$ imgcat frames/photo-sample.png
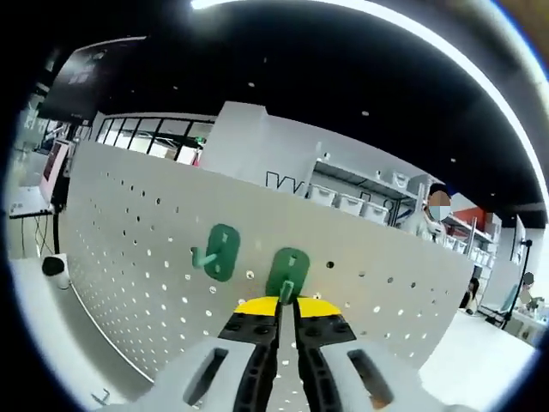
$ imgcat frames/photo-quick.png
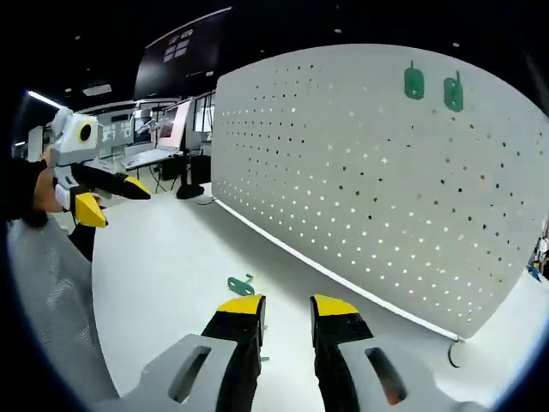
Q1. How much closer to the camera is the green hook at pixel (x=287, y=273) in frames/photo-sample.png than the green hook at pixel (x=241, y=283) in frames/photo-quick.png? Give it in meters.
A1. 0.11 meters.

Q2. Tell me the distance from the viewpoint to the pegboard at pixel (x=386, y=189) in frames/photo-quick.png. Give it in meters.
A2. 0.20 meters.

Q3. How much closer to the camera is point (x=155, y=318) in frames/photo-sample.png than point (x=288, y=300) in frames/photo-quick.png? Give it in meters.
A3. 0.10 meters.

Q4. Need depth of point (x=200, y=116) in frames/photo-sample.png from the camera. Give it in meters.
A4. 3.21 meters.

